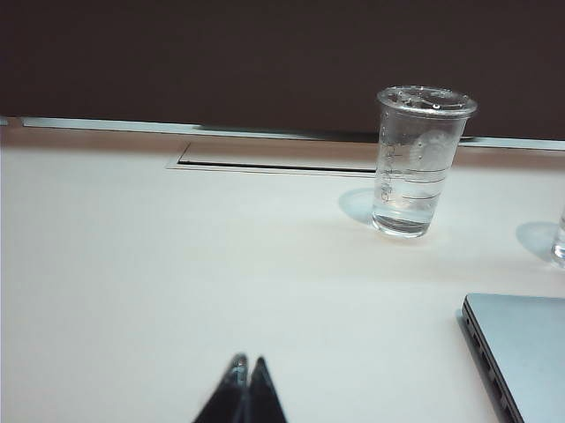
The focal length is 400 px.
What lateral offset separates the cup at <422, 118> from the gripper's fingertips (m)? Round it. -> 0.13 to the right
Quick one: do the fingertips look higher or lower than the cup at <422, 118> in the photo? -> lower
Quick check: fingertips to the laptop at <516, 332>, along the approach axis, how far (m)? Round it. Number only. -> 0.15
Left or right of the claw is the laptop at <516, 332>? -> right
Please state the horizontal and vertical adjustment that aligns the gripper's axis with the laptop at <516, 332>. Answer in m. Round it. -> 0.18 to the right, then 0.14 down
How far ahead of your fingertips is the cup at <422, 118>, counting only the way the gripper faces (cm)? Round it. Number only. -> 30
